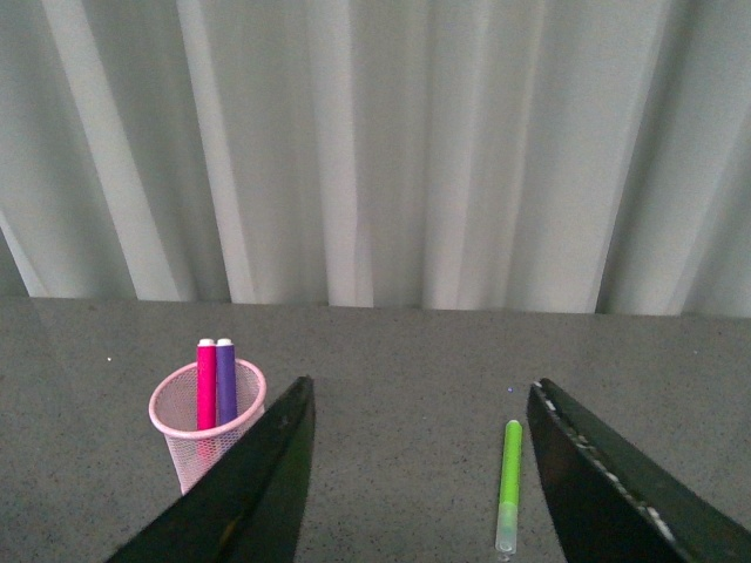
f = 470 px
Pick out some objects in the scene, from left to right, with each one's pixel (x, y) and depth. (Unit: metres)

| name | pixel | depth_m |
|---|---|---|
| pink mesh cup | [173, 407] | 0.372 |
| pink marker | [205, 347] | 0.383 |
| purple marker | [225, 367] | 0.383 |
| green marker | [508, 501] | 0.378 |
| white curtain | [533, 155] | 0.591 |

